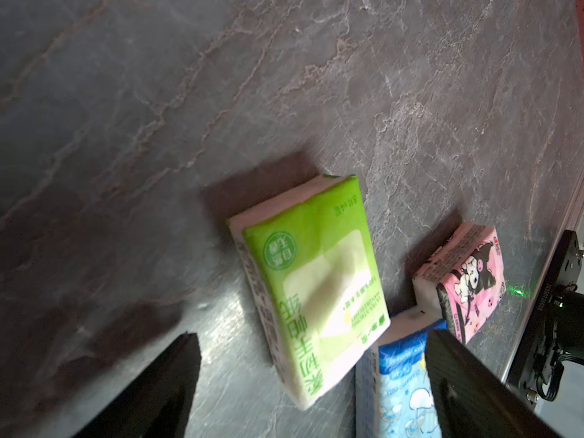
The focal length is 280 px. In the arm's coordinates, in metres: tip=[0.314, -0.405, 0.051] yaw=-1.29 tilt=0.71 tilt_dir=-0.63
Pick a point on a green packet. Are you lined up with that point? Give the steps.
Green packet: pixel (304, 242)
Where the gripper would land if lowered vertically: (301, 333)
Gap right in the picture ≈ 0.003 m
Gap up in the picture ≈ 0.030 m
Picture right, in the arm's axes = (cos(yaw), sin(yaw)) = (cos(-1.29), sin(-1.29)) = (0.277, -0.961)
Picture up, in the arm's axes = (-sin(yaw), cos(yaw)) = (0.961, 0.277)
Move = gap right × picture right + gap up × picture up = 0.003 × (0.277, -0.961) + 0.030 × (0.961, 0.277) = (0.030, 0.005) m
Goal = tip + move = (0.314, -0.405) + (0.030, 0.005) = (0.344, -0.400) m
Length of the move = √(0.030² + 0.005²) = 0.030 m
Lined up (within 0.02 m)? 0.030 ≥ 0.02, so no
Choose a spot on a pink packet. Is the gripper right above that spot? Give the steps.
Pink packet: pixel (459, 284)
Where the gripper would land if lowered vertically: (301, 333)
Gap right in the picture ≈ 0.115 m
Gap up in the picture ≈ -0.010 m (measured in the arm's xy plane; from this camera angle, the point appears above the landing spot)
Picture right, in the arm's axes = (cos(yaw), sin(yaw)) = (cos(-1.29), sin(-1.29)) = (0.277, -0.961)
Picture up, in the arm's axes = (-sin(yaw), cos(yaw)) = (0.961, 0.277)
Move = gap right × picture right + gap up × picture up = 0.115 × (0.277, -0.961) + (-0.010) × (0.961, 0.277) = (0.022, -0.113) m
Goal = tip + move = (0.314, -0.405) + (0.022, -0.113) = (0.336, -0.518) m
Length of the move = √(0.022² + (-0.113)²) = 0.115 m
Lined up (within 0.02 m)? 0.115 ≥ 0.02, so no
